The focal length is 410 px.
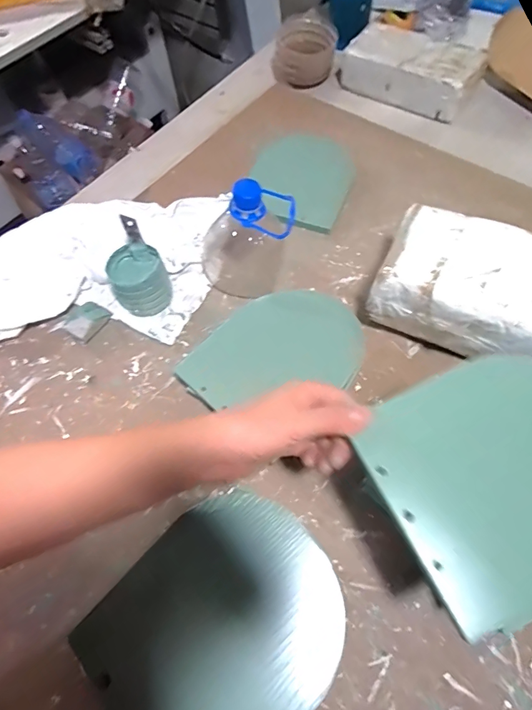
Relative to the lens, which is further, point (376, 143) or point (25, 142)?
point (25, 142)

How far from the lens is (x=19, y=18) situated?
1.006 meters

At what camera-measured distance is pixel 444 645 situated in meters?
0.356

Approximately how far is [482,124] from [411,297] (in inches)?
17.47

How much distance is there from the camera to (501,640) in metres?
0.360

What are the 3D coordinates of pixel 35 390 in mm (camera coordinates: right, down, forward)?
(-268, 42, 482)

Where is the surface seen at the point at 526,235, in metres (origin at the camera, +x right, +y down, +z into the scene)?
(0.262, -0.120, 0.417)

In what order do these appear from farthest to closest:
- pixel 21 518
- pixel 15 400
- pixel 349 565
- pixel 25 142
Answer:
1. pixel 25 142
2. pixel 15 400
3. pixel 349 565
4. pixel 21 518

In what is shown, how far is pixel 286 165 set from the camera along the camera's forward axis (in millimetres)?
601

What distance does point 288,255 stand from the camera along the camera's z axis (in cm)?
55.0

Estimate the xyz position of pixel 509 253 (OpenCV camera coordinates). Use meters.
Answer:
(0.239, -0.100, 0.407)

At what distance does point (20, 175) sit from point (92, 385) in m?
1.225

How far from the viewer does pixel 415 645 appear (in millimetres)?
357

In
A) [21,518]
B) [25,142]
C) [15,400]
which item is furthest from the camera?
[25,142]

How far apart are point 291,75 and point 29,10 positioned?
0.751 m

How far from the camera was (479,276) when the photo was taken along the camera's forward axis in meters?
0.402

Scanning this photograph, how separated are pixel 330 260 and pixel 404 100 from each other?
0.348m

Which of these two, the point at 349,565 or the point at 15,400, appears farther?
the point at 15,400

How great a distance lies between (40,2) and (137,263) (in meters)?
0.962

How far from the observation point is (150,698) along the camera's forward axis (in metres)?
0.275

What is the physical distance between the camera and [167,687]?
27.7cm

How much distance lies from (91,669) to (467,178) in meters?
0.700

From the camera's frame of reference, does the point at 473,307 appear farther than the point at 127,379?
No
